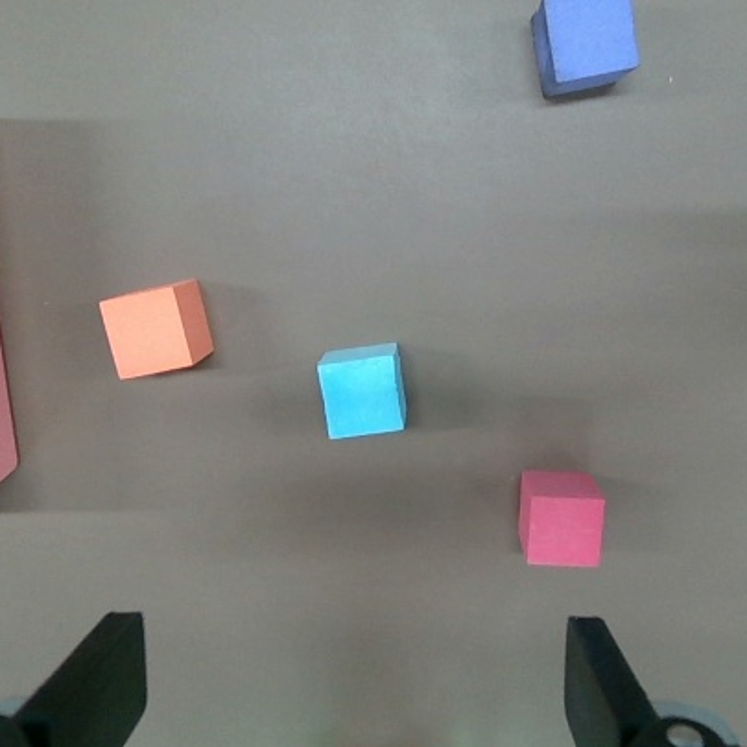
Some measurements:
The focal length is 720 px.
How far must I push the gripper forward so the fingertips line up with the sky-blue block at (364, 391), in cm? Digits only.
37.9
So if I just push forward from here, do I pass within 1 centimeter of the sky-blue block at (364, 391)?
no
